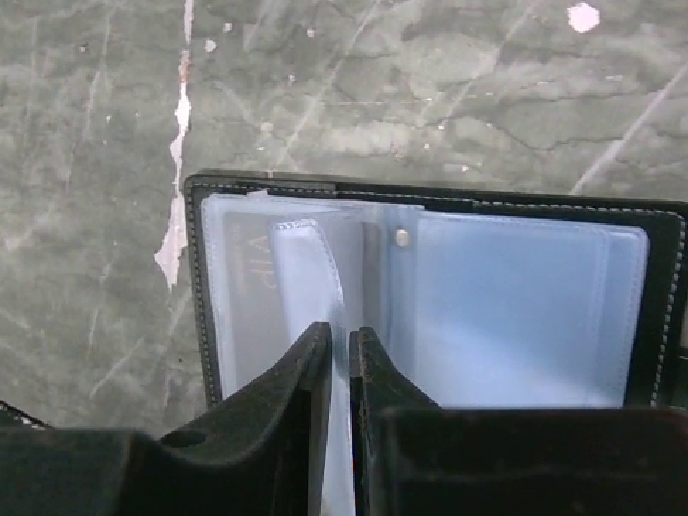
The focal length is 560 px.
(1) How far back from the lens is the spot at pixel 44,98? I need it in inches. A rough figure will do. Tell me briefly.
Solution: The spot at pixel 44,98 has a depth from the camera of 8 in.
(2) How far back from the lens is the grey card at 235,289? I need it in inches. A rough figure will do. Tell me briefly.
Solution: The grey card at 235,289 has a depth from the camera of 8 in.
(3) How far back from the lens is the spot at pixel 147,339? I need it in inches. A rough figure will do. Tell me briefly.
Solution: The spot at pixel 147,339 has a depth from the camera of 9 in.
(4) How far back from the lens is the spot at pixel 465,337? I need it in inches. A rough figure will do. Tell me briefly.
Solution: The spot at pixel 465,337 has a depth from the camera of 7 in.
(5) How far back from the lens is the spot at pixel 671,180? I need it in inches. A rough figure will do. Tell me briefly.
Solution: The spot at pixel 671,180 has a depth from the camera of 6 in.
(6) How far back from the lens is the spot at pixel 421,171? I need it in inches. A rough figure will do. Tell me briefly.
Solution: The spot at pixel 421,171 has a depth from the camera of 7 in.
